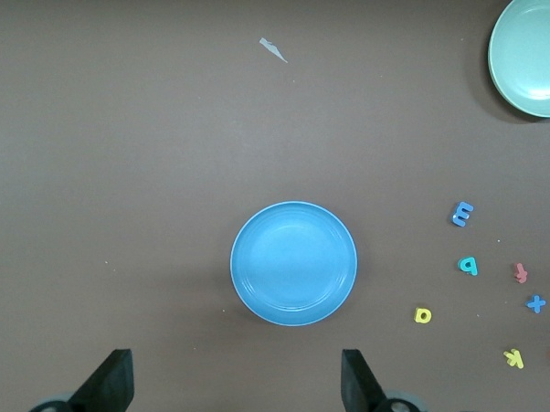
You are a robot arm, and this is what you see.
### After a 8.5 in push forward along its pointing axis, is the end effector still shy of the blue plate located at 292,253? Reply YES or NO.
YES

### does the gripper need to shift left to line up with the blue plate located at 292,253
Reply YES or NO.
NO

